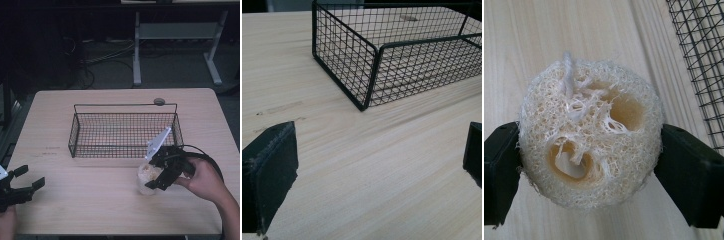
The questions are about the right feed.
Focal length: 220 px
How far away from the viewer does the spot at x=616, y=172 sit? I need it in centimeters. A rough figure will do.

~7 centimeters.

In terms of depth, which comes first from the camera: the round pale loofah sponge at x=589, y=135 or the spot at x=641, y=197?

The round pale loofah sponge at x=589, y=135.

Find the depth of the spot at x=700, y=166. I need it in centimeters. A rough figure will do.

~7 centimeters.

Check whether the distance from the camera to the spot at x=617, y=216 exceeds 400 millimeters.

No.

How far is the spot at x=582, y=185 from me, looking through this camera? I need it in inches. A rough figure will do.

~3 inches.

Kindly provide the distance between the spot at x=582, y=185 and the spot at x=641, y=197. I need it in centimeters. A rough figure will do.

~15 centimeters.

